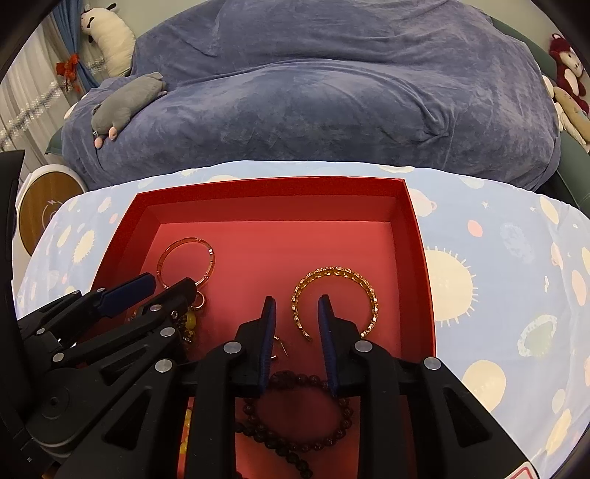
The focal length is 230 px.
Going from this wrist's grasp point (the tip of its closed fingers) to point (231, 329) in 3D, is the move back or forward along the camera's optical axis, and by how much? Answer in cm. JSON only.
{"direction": "forward", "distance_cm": 2.4}

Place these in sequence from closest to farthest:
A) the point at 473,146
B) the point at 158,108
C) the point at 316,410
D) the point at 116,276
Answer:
the point at 316,410, the point at 116,276, the point at 473,146, the point at 158,108

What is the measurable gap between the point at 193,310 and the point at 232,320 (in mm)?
35

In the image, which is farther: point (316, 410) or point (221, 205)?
point (221, 205)

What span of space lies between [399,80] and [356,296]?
2.307ft

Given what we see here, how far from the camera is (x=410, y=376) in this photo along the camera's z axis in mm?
64

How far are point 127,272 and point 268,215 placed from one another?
0.148 m

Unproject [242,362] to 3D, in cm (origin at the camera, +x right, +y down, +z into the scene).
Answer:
(-1.9, 4.0, 7.2)

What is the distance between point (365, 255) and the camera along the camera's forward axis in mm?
171

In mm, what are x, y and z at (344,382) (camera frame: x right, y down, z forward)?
(16, 44, 64)

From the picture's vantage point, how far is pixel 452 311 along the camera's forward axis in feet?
0.446

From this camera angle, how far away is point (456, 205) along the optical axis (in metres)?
0.187

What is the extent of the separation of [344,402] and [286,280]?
0.316ft

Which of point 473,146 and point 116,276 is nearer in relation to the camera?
point 116,276

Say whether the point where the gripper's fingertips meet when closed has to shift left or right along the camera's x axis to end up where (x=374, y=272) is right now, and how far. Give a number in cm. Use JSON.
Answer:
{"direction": "right", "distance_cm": 5.7}

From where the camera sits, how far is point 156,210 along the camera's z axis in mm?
204

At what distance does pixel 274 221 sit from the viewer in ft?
0.658

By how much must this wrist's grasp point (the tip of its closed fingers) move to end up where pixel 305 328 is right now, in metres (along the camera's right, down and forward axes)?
(0.005, 0.018, 0.018)

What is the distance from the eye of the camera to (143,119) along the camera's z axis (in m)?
0.647

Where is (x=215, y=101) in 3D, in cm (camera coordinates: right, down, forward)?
(-25.9, -46.9, 58.8)

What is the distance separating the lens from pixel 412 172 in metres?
0.216

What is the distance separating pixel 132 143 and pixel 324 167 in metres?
0.837

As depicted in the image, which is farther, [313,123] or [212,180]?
[313,123]

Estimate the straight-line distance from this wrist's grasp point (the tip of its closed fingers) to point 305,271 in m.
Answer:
0.046

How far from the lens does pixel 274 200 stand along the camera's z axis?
17.9 centimetres

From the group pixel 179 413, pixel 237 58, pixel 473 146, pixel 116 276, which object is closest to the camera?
pixel 179 413

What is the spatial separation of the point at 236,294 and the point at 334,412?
111mm
